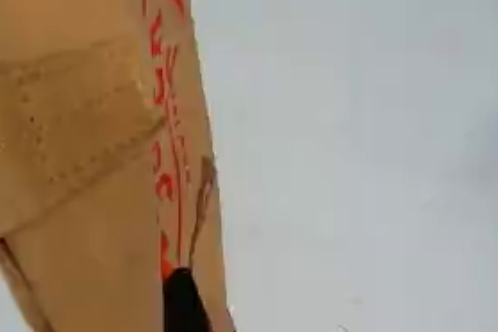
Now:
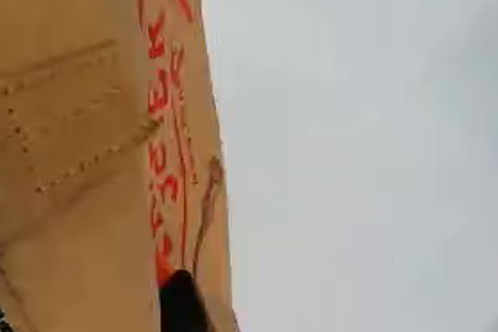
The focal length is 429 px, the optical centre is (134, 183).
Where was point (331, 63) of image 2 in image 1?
[332, 198]
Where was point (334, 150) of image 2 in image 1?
[359, 301]
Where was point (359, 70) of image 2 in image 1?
[367, 202]
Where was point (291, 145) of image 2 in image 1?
[305, 301]
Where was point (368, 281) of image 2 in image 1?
out of view
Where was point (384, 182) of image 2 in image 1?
out of view
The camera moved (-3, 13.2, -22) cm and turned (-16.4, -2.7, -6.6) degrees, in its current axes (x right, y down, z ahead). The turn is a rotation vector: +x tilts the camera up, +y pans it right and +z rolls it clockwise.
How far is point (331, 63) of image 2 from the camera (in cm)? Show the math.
Same point in image 1: (332, 198)
Lens distortion: small
Without the rotation = (332, 198) rotated by (16.4, 2.7, 6.6) degrees = (366, 97)
Shift in x = 366 − 331 = 35 px
Pixels from centre = 366 − 134 = 232 px
Depth = (focal length × move right − pixels from centre × move ahead) / shift = (429 × (-3) − 232 × (-22)) / 35 = (-1287 − (-5104)) / 35 = 3817 / 35 = 109.1 cm
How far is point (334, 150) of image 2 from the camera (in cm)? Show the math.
Same point in image 1: (359, 301)
Lens distortion: small
Without the rotation = (359, 301) rotated by (16.4, 2.7, 6.6) degrees = (367, 202)
Shift in y = 202 − 150 = 52 px
Pixels from centre = 202 − 183 = 19 px
Depth = (focal length × move down − pixels from centre × move ahead) / shift = (429 × 13.2 − 19 × (-22)) / 52 = (5662.8 − (-418)) / 52 = 6080.8 / 52 = 116.9 cm
